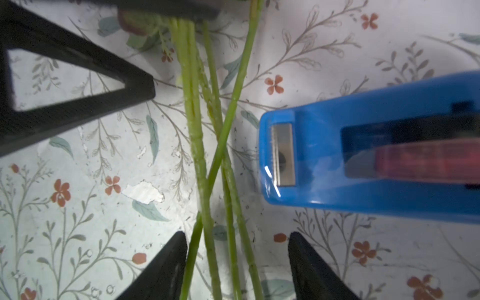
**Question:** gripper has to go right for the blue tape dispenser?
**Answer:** Yes.

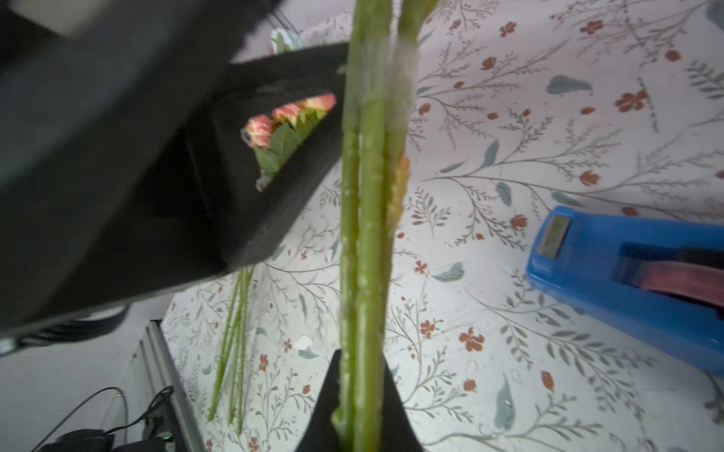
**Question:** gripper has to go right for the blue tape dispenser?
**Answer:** Yes.

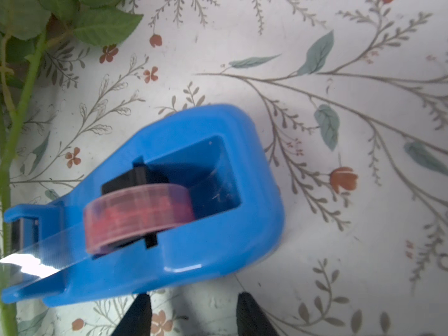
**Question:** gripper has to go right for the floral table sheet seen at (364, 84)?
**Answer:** Yes.

